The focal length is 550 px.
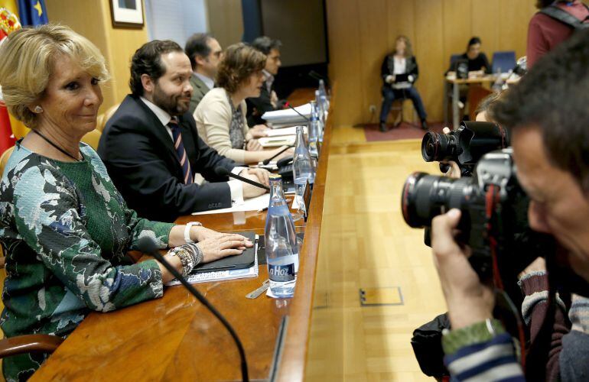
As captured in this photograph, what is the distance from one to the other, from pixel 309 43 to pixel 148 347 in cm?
673

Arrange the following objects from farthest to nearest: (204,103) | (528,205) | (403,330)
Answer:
(204,103) > (403,330) > (528,205)

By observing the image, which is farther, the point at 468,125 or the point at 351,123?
the point at 351,123

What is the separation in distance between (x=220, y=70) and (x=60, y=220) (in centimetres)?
225

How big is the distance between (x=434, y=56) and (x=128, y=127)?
252 inches

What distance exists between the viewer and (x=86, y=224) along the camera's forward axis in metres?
1.43

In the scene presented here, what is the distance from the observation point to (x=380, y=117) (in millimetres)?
7434

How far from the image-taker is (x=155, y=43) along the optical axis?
2352 millimetres

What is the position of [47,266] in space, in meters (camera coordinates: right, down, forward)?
(-0.58, 0.18, 1.29)

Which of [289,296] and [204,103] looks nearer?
[289,296]

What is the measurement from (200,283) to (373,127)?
261 inches

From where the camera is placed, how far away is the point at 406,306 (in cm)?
264

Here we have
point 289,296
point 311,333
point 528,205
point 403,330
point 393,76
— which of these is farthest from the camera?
point 393,76

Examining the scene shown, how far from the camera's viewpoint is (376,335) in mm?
2408

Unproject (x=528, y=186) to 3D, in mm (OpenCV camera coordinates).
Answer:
(284, -5, 665)

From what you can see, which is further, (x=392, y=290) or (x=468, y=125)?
(x=392, y=290)

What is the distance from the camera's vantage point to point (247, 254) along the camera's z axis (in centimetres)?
150

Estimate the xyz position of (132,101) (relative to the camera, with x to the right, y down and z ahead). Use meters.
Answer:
(-0.66, -0.37, 2.23)

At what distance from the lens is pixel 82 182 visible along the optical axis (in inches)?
57.8

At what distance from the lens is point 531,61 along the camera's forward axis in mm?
2086

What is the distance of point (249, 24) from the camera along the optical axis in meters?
7.12

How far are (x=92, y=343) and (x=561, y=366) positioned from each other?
0.88m

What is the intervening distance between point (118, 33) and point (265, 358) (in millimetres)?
3345
